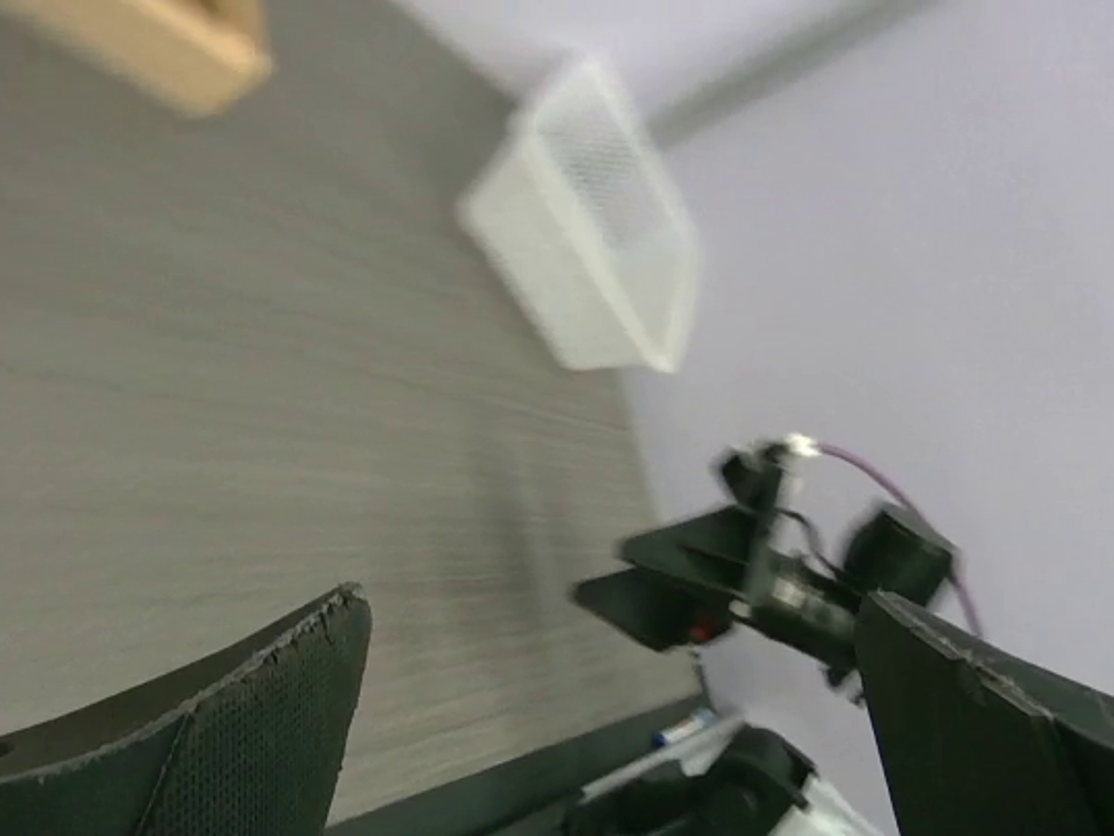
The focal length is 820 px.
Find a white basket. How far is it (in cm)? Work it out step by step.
Position in the image: (591, 280)
Endpoints: (514, 116), (682, 355)
Apparent size = √((682 - 514)² + (355 - 116)²) = 292 px
Real size ≈ 27.6 cm
Depth = focal length · real size / apparent size = 820 · 27.6 / 292 = 77.5 cm
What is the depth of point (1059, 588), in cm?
81.8
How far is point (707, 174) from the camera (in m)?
1.029
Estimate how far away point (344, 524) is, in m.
0.497
